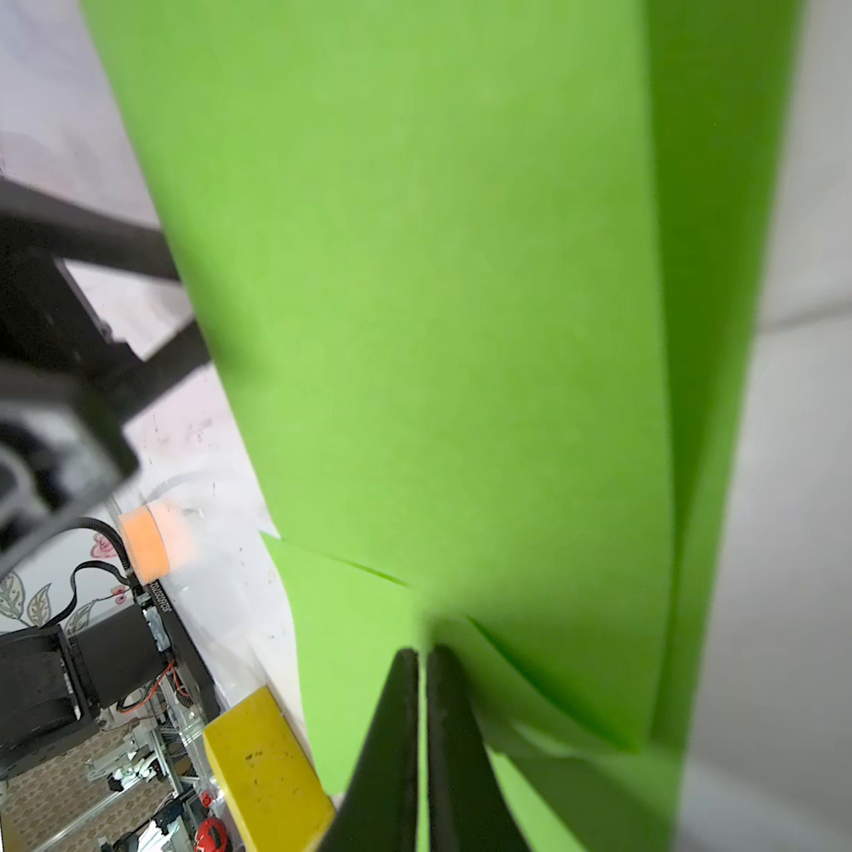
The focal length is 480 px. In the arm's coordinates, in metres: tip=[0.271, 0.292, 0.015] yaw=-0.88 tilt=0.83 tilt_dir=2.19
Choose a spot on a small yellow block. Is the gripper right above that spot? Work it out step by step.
Small yellow block: pixel (263, 770)
Where the gripper would land: (426, 664)
Error right in the image ≈ -0.083 m
Error up in the image ≈ -0.124 m
Image right, in the arm's axes = (cos(yaw), sin(yaw)) = (cos(-0.88), sin(-0.88)) = (0.637, -0.771)
Image up, in the arm's axes = (-sin(yaw), cos(yaw)) = (0.771, 0.637)
Move = error right × image right + error up × image up = -0.083 × (0.637, -0.771) + (-0.124) × (0.771, 0.637) = (-0.148, -0.015) m
New position = tip + move = (0.271, 0.292) + (-0.148, -0.015) = (0.123, 0.277) m
Length of the move = √((-0.148)² + (-0.015)²) = 0.149 m
Lined up (within 0.02 m)? 0.149 ≥ 0.02, so no
